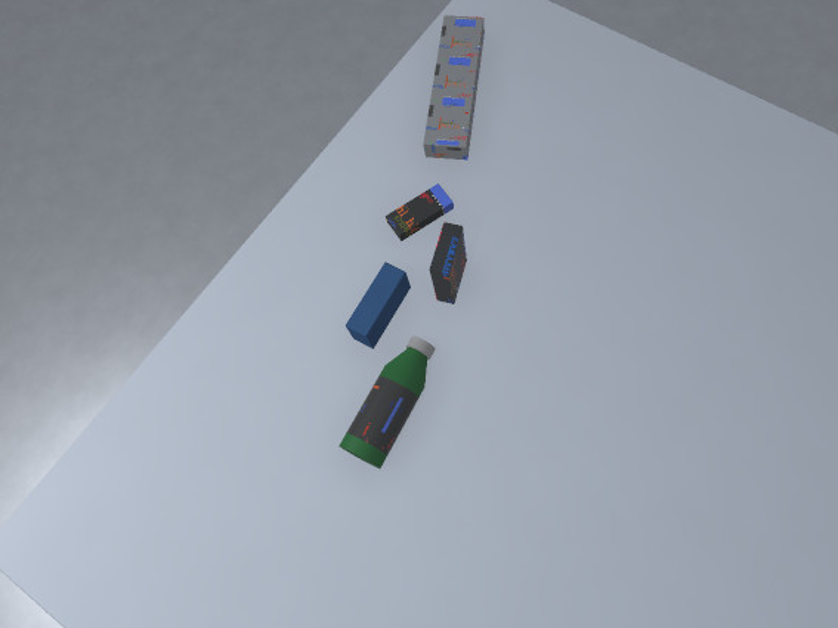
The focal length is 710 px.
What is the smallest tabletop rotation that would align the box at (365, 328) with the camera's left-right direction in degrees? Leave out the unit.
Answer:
60
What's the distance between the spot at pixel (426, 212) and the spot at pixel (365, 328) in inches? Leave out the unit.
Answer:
7
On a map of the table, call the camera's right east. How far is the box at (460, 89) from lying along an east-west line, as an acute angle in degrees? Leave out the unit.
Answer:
82
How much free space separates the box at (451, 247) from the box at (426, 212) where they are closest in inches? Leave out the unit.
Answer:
2
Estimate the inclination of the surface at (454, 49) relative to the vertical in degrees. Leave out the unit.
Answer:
90
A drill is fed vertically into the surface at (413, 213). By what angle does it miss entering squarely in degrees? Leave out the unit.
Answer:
0
